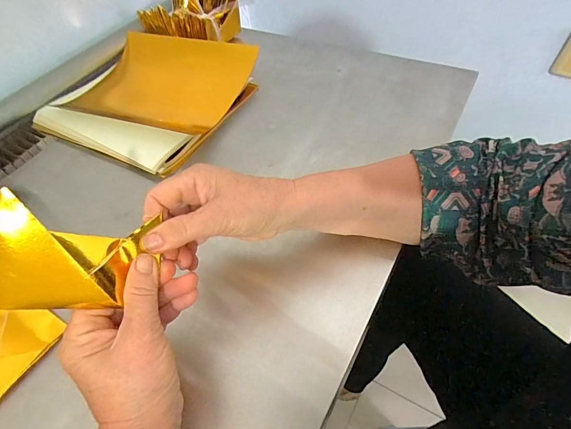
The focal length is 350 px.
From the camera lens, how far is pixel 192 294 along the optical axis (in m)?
0.272

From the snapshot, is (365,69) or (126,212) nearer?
(126,212)

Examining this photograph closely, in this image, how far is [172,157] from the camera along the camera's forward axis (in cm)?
43.7

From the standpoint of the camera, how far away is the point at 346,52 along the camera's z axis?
56.5 cm

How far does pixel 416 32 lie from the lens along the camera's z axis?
0.753 meters

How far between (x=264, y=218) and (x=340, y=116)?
258mm

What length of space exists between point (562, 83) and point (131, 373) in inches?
33.57

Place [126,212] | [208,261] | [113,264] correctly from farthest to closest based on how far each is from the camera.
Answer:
1. [126,212]
2. [208,261]
3. [113,264]

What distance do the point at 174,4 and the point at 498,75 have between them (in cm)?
67.7

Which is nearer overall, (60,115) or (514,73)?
(60,115)

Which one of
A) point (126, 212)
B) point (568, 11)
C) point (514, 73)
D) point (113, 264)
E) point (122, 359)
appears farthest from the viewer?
point (514, 73)

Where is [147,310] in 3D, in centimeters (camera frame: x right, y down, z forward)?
(-9.4, 6.5, 23.8)

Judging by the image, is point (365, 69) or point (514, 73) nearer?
point (365, 69)

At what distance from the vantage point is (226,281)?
389 mm

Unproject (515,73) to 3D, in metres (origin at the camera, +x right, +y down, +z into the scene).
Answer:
(0.492, -0.301, 0.747)

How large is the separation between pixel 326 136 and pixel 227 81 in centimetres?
18.3

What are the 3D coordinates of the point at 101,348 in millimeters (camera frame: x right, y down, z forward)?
(-118, 86, 224)

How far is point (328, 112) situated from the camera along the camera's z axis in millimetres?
483

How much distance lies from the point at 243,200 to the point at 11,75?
0.472 m

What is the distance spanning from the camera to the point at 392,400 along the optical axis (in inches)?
35.96

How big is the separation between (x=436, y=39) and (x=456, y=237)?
616 millimetres

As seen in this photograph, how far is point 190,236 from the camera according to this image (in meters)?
0.264

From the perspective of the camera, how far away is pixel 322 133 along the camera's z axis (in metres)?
0.459
